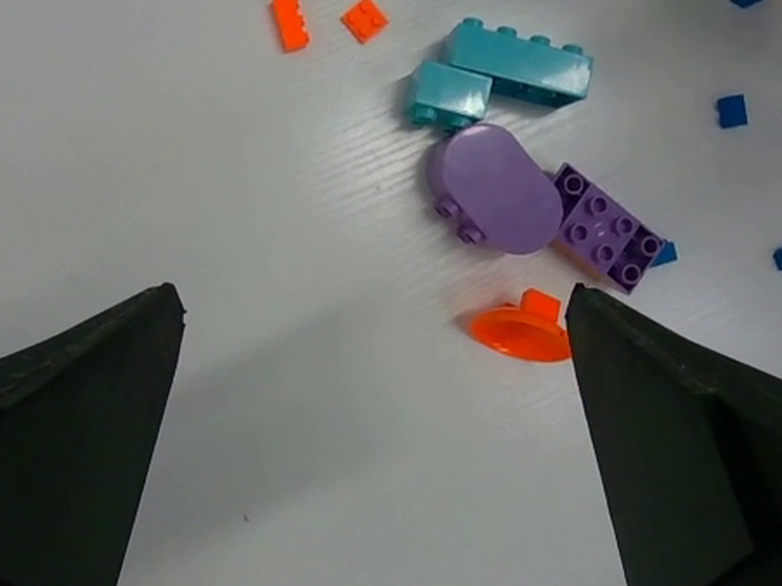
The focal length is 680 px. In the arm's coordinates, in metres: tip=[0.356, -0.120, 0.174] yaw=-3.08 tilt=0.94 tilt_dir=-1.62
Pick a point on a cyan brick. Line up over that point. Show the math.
Cyan brick: pixel (521, 63)
Going straight down, the gripper lands at: (332, 281)
Error right in the image ≈ 0.080 m
Error up in the image ≈ 0.094 m
Image right, in the arm's axes = (cos(yaw), sin(yaw)) = (cos(-3.08), sin(-3.08)) = (-0.998, -0.062)
Image up, in the arm's axes = (-sin(yaw), cos(yaw)) = (0.062, -0.998)
Move = error right × image right + error up × image up = 0.080 × (-0.998, -0.062) + 0.094 × (0.062, -0.998) = (-0.074, -0.099) m
Target = tip + move = (0.356, -0.120) + (-0.074, -0.099) = (0.282, -0.219) m
Distance to move = √((-0.074)² + (-0.099)²) = 0.124 m
Already lined up (within 0.02 m)? 0.124 ≥ 0.02, so no
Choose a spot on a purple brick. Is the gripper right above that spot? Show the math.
Purple brick: pixel (607, 224)
Going straight down, the gripper lands at: (332, 281)
Error right in the image ≈ 0.127 m
Error up in the image ≈ 0.025 m
Image right, in the arm's axes = (cos(yaw), sin(yaw)) = (cos(-3.08), sin(-3.08)) = (-0.998, -0.062)
Image up, in the arm's axes = (-sin(yaw), cos(yaw)) = (0.062, -0.998)
Move = error right × image right + error up × image up = 0.127 × (-0.998, -0.062) + 0.025 × (0.062, -0.998) = (-0.125, -0.033) m
Target = tip + move = (0.356, -0.120) + (-0.125, -0.033) = (0.231, -0.153) m
Distance to move = √((-0.125)² + (-0.033)²) = 0.129 m
Lined up (within 0.02 m)? 0.129 ≥ 0.02, so no
